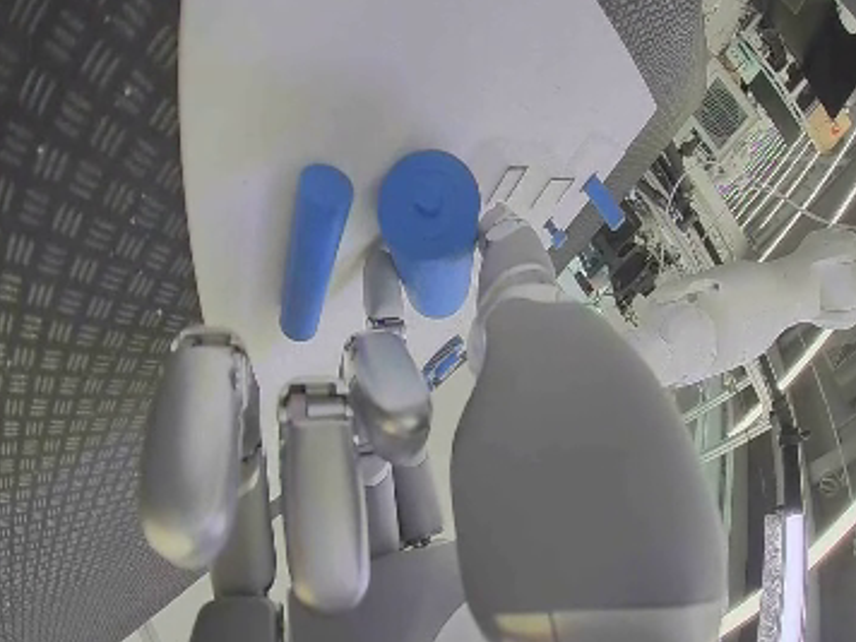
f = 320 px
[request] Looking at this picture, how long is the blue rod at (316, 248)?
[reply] From one end to the other, the blue rod at (316, 248) is roughly 52 mm.
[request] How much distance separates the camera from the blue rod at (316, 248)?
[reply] The camera depth at the blue rod at (316, 248) is 85 mm.
